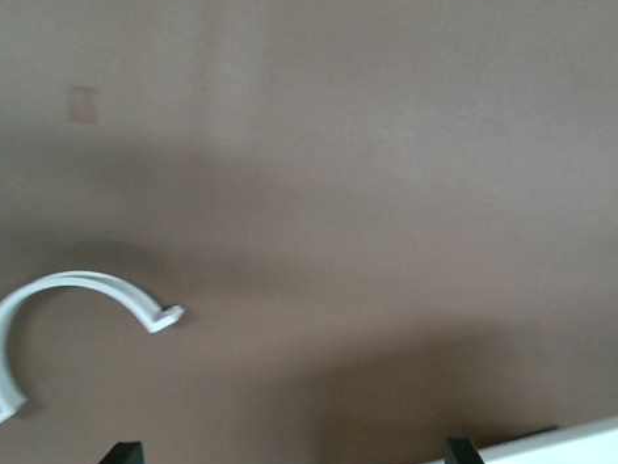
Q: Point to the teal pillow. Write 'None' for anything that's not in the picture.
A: None
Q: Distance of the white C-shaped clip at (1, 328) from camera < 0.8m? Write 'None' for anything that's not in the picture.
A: yep
